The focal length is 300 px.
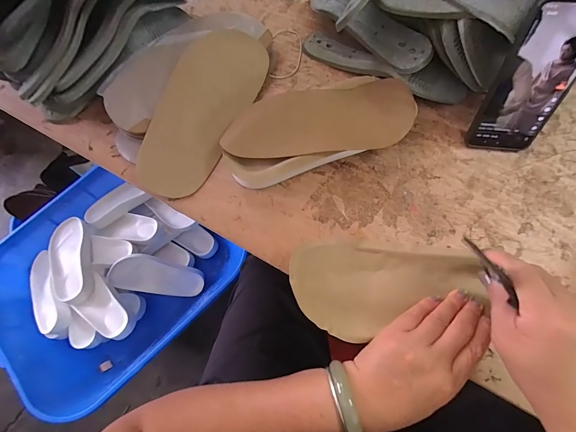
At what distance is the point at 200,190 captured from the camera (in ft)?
1.296

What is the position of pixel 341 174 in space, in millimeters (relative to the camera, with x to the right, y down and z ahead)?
(70, -53, 396)

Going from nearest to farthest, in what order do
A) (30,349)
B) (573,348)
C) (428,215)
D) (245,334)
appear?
(573,348) → (428,215) → (245,334) → (30,349)

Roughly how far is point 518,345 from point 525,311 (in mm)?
27

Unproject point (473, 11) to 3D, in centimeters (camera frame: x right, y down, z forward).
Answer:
(20.1, -22.2, 33.0)

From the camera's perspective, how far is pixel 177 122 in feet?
1.318

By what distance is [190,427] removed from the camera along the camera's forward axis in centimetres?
28.8

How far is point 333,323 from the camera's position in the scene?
0.310 m

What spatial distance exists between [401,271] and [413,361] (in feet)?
0.294

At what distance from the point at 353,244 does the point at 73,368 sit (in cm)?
84.0

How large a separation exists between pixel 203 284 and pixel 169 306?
113 mm

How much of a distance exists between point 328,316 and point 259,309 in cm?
20.5

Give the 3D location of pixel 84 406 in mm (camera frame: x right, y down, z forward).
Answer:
(-427, 401, 640)

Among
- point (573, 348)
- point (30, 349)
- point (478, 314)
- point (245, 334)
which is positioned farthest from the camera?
point (30, 349)

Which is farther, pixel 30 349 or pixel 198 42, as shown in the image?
pixel 30 349

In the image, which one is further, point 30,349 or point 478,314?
point 30,349

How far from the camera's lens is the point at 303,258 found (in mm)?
327

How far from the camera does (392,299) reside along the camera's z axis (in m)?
0.320

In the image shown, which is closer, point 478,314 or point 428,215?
point 478,314

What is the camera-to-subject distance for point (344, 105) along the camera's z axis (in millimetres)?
403

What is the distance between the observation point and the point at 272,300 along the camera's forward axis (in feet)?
1.588

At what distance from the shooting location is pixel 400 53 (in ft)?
1.292
